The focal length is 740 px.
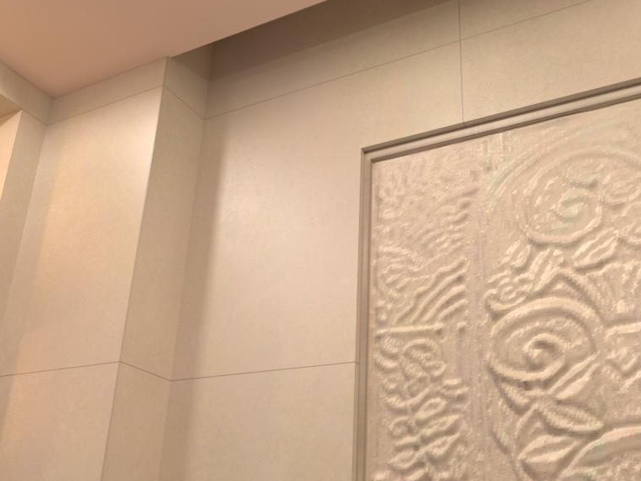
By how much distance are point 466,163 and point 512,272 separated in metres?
0.24

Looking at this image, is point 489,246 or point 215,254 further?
point 215,254

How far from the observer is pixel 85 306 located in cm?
151

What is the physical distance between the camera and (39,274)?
1.63m

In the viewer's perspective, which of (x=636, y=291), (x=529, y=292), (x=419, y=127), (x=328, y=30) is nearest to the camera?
(x=636, y=291)

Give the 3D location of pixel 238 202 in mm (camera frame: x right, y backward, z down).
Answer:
(-179, -1626, -82)

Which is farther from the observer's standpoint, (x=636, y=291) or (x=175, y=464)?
(x=175, y=464)

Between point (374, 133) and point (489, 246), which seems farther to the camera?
point (374, 133)

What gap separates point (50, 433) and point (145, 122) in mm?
689

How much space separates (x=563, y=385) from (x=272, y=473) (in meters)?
0.53

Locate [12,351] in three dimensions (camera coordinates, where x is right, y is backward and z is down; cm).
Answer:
(-66, -157, 24)

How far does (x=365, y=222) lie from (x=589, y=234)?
418 millimetres

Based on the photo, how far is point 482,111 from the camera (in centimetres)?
141

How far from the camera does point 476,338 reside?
4.15 feet

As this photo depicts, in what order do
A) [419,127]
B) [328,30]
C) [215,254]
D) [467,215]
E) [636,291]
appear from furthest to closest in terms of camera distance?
[328,30], [215,254], [419,127], [467,215], [636,291]

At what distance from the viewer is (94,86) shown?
181 centimetres

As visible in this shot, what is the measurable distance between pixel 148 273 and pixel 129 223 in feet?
0.38

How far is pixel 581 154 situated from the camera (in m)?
1.30

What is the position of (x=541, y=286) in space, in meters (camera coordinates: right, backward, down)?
(0.37, -1.24, 0.08)

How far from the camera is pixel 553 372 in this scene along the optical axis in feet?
3.86

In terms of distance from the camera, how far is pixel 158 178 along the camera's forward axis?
160 centimetres

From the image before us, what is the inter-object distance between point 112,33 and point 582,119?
39.6 inches

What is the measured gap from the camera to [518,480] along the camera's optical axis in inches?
44.8
